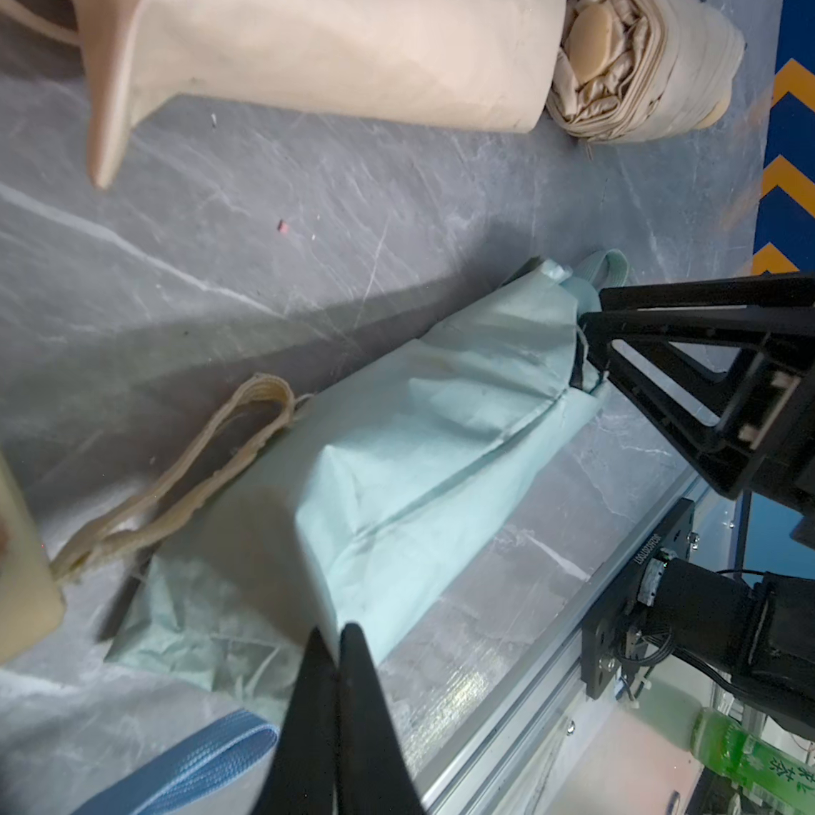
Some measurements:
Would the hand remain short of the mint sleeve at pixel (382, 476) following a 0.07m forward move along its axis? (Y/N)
N

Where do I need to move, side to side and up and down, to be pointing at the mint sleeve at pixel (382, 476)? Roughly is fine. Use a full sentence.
Pointing the fingers straight at the mint sleeve at pixel (382, 476) calls for a shift of 0.01m right and 0.01m up.

